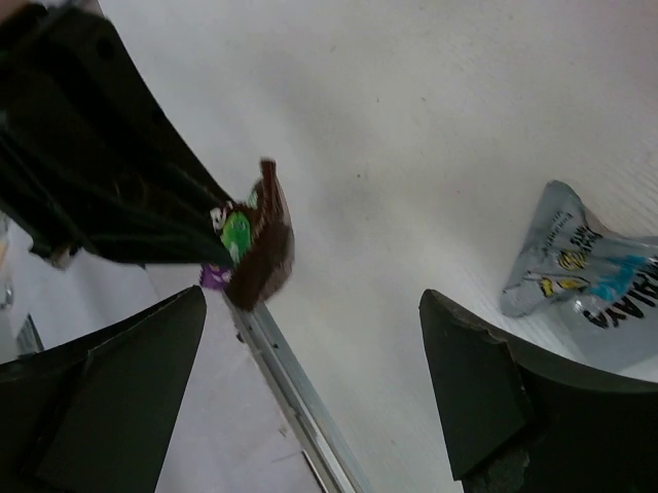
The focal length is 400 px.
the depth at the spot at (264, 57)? The spot at (264, 57) sits about 0.378m away.
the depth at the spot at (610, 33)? The spot at (610, 33) sits about 0.216m away.
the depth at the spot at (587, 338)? The spot at (587, 338) sits about 0.204m away.
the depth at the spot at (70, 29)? The spot at (70, 29) sits about 0.142m away.
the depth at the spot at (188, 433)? The spot at (188, 433) sits about 0.456m away.
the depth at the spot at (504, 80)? The spot at (504, 80) sits about 0.249m away.
